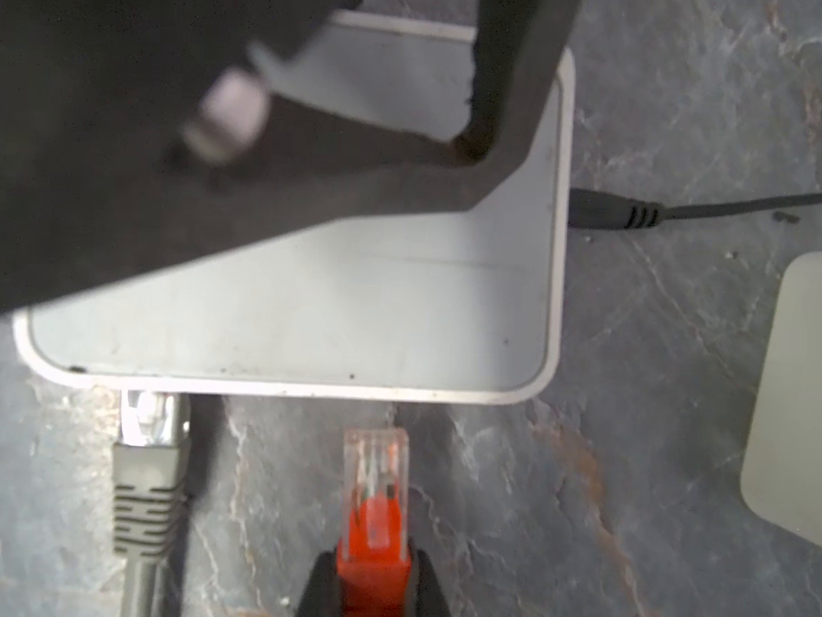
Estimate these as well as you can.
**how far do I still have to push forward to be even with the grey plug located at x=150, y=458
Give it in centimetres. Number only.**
1.7

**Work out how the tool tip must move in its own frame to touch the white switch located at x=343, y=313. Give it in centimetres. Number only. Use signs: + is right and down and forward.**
[-0.3, -4.6, 2.0]

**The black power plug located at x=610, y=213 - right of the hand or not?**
Yes.

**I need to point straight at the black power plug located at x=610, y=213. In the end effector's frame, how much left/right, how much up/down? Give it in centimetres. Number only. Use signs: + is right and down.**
[6.3, -5.5]

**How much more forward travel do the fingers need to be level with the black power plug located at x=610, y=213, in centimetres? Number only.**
5.4

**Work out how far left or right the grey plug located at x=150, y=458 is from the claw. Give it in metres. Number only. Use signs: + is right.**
-0.047

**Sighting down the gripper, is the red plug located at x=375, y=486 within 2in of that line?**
Yes.

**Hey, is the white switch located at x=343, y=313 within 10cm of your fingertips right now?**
Yes.

